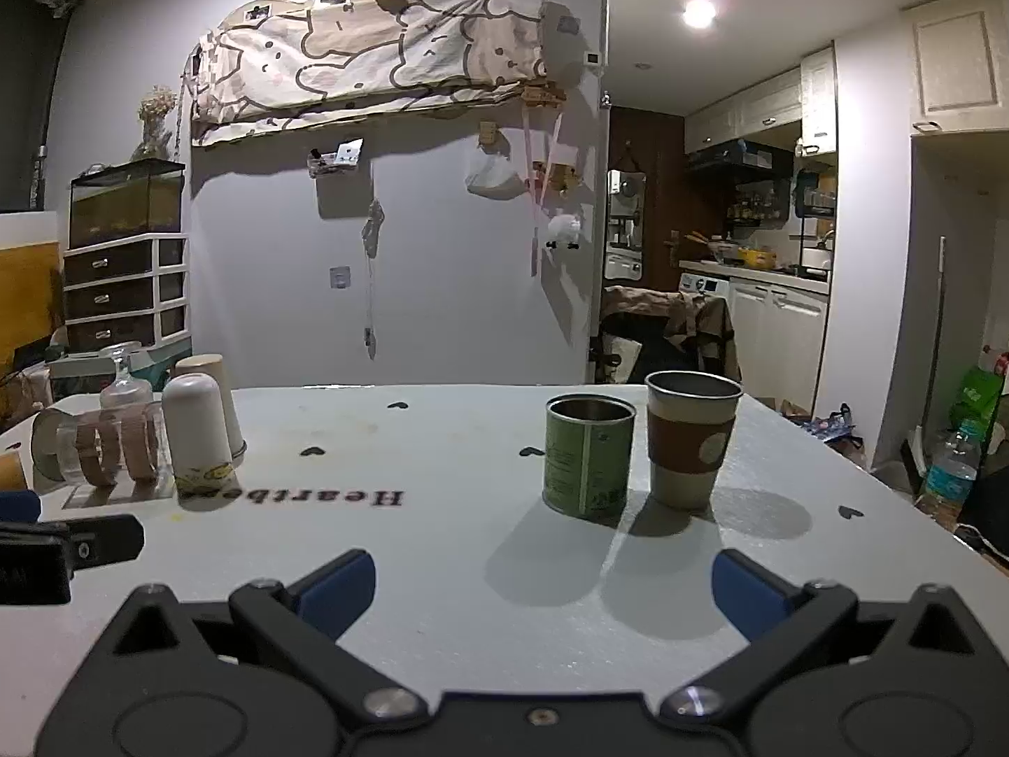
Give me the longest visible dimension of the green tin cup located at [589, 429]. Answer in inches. 4.1
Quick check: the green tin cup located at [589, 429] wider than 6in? no
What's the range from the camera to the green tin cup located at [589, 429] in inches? 15.3
